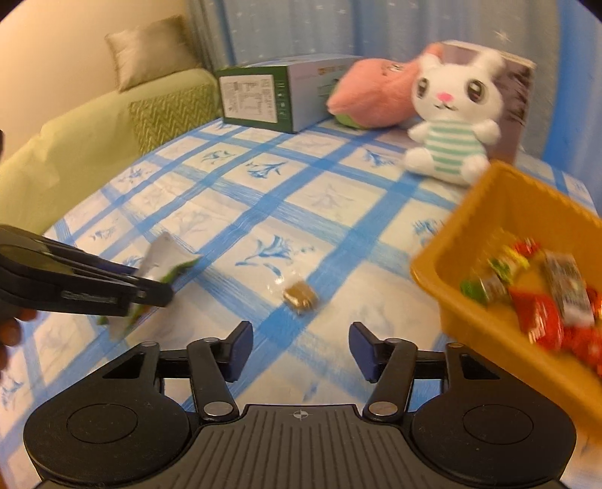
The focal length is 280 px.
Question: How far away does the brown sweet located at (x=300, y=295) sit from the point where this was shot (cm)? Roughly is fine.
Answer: 22

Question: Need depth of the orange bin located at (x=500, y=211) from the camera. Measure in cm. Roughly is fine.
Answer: 24

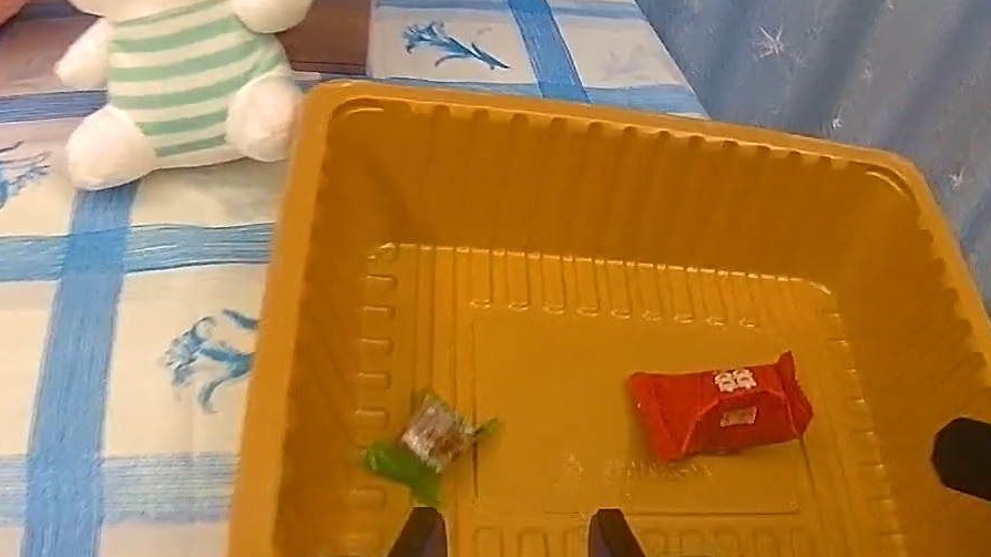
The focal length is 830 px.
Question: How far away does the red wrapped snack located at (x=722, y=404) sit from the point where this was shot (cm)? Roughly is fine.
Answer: 30

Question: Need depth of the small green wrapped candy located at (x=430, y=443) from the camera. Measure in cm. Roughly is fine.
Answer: 28

